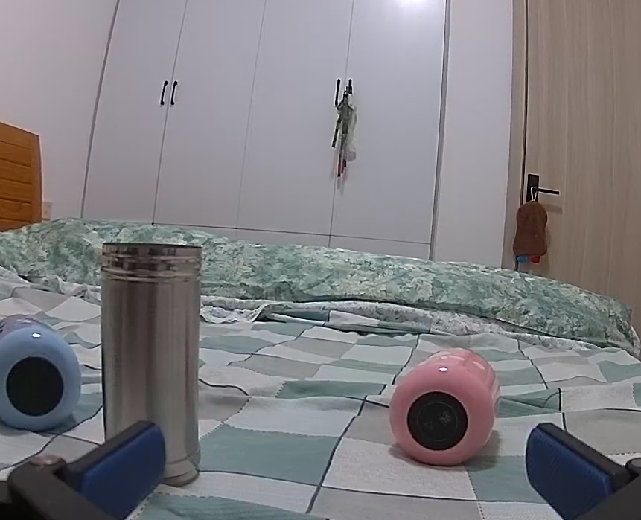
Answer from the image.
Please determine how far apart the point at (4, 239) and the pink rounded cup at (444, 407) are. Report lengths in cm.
142.1 cm
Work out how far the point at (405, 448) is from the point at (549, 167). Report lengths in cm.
211.3 cm
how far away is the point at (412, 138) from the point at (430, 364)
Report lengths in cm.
204.1 cm
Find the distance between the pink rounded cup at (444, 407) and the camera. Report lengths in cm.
39.0 cm
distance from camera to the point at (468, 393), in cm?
38.8 cm
